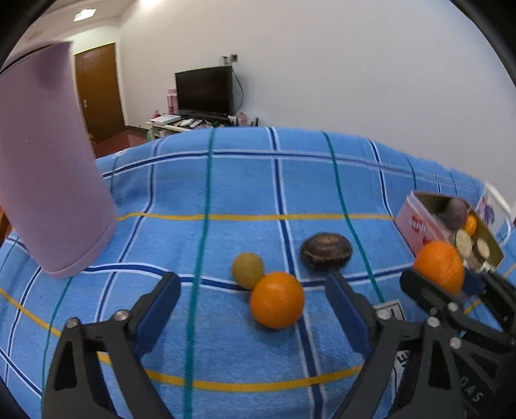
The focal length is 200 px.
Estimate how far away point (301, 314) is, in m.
0.119
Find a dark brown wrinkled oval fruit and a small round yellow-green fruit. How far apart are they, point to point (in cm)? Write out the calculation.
Dark brown wrinkled oval fruit: at (326, 251), depth ~ 14.5 cm
Small round yellow-green fruit: at (247, 270), depth ~ 13.9 cm
Offset in the image plane ~ 6.2 cm
Depth offset = 14.5 - 13.9 = 0.6 cm
Straight-line distance = sqrt(offset in the image plane**2 + depth offset**2) = sqrt(6.2**2 + 0.6**2) = 6.2 cm
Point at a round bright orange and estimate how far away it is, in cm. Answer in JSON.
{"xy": [277, 305], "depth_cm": 11.1}
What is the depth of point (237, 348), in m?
0.109
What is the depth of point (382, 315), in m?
0.065
